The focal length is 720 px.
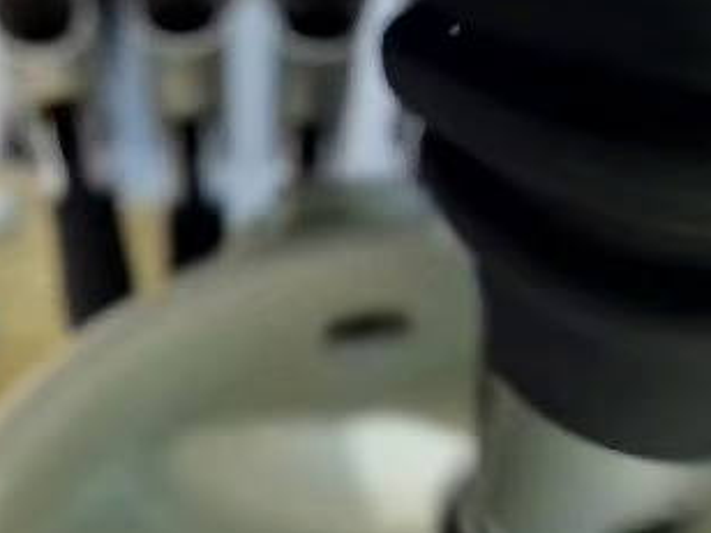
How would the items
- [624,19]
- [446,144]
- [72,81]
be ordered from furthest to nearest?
[72,81] → [446,144] → [624,19]

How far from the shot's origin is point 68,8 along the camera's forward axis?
0.12m

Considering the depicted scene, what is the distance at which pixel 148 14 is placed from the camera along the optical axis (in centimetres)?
12.9

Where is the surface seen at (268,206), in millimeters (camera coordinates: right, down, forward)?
(-18, -12, 149)

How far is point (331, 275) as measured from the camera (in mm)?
138

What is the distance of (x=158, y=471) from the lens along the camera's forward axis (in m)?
0.16

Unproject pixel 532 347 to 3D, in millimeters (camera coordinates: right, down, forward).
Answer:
(19, 9, 82)

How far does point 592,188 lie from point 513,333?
0.02 meters

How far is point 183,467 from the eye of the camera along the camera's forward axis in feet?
0.54

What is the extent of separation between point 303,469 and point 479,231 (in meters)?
0.11

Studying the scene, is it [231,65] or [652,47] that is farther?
[231,65]

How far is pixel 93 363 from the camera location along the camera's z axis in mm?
139

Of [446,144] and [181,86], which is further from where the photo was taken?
[181,86]

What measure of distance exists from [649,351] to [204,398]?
0.10m

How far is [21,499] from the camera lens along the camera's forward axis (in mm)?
142

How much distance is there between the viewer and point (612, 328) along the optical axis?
75 mm

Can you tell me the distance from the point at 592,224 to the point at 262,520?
131mm

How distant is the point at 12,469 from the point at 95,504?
0.97 inches

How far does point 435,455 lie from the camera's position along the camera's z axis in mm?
179

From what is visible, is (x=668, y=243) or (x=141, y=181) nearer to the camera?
(x=668, y=243)

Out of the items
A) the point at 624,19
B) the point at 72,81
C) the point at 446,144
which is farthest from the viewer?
the point at 72,81

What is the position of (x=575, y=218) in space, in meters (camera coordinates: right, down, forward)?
(0.021, -0.005, 0.072)

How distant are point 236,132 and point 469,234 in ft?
0.37
